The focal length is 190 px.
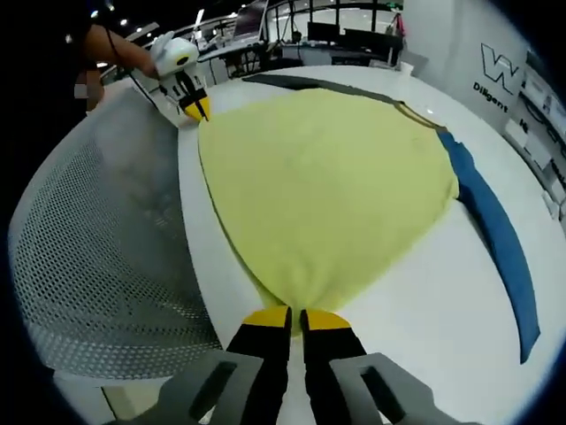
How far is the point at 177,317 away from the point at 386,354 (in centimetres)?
15.9

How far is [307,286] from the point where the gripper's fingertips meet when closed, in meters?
0.009

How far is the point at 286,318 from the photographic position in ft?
0.309

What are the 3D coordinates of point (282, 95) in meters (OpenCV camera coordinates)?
(-0.025, -0.275, 0.342)

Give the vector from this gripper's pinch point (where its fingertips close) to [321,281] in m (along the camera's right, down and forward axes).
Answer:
(0.009, -0.012, 0.003)

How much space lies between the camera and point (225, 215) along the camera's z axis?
0.167m

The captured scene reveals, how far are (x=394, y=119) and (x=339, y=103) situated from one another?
111 millimetres

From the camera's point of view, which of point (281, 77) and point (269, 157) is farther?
point (281, 77)

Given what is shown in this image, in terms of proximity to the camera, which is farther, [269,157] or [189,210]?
[269,157]

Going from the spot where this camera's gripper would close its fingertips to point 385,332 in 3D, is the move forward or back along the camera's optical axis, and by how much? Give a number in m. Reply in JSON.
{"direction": "back", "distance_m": 0.022}

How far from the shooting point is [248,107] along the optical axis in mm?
311

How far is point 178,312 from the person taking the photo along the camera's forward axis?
0.117 m

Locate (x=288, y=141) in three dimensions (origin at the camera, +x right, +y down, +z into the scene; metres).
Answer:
(-0.007, -0.105, 0.230)

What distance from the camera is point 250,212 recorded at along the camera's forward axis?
0.549ft

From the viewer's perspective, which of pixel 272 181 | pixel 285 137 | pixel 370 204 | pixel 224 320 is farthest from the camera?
pixel 285 137

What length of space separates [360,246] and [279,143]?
0.163m

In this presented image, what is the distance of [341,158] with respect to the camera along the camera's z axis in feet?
0.678

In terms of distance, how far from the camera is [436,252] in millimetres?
136

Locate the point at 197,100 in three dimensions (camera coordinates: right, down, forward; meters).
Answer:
(-0.176, -0.220, 0.256)

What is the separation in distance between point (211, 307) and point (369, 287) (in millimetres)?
119

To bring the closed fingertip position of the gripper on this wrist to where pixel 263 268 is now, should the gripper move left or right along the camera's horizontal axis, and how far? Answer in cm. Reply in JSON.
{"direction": "left", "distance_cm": 3.4}

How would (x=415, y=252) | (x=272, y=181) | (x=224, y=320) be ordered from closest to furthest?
1. (x=224, y=320)
2. (x=415, y=252)
3. (x=272, y=181)

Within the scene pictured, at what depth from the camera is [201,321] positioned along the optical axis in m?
0.119

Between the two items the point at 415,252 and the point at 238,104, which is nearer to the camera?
the point at 415,252

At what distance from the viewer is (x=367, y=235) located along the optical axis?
0.149 m

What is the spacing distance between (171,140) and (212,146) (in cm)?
11.1

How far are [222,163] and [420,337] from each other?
0.271 m
